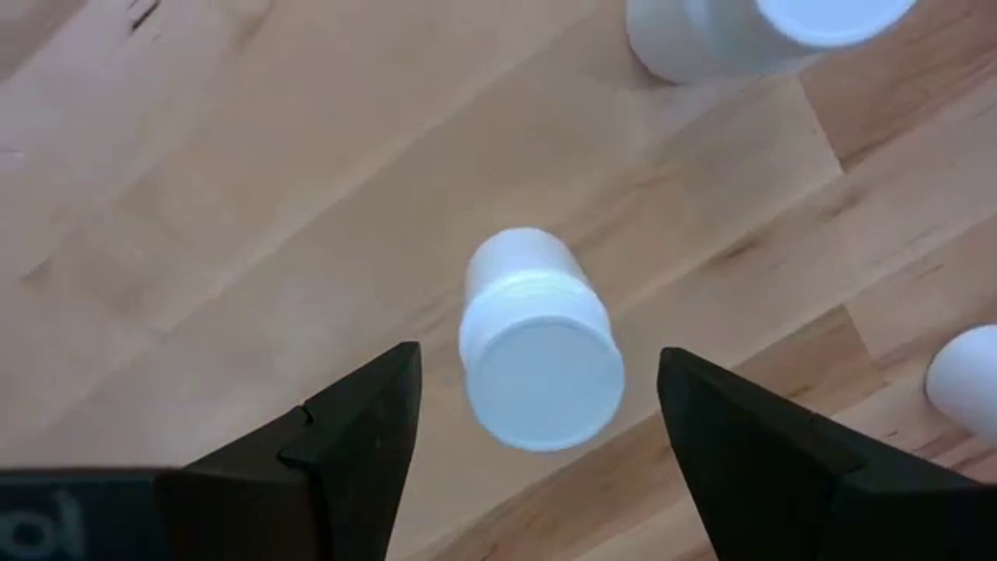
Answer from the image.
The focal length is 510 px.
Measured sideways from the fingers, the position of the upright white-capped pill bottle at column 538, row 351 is 2 millimetres to the left.
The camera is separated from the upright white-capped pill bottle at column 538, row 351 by 109 millimetres.
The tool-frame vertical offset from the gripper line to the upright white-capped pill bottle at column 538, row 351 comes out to 5 millimetres up.
